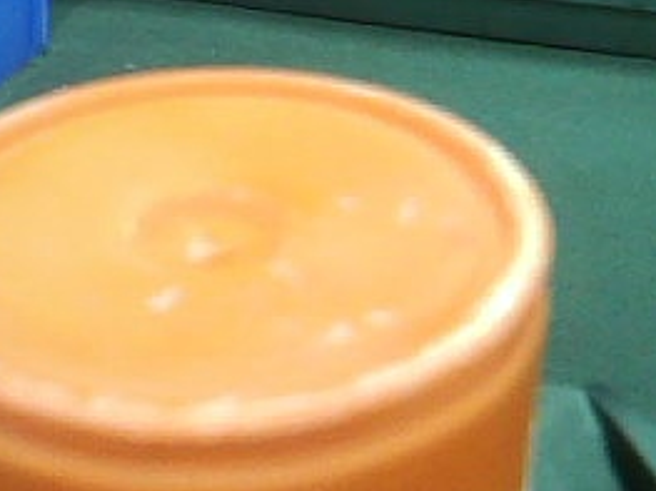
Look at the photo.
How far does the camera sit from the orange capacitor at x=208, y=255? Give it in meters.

0.079 m

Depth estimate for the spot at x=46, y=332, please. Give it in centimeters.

7.1 cm

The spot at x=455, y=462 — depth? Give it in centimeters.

7.4 cm

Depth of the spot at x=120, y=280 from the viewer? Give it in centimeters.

7.6 cm

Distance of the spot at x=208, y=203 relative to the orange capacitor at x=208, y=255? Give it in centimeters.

0.6 cm

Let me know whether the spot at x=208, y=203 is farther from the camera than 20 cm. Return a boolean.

false

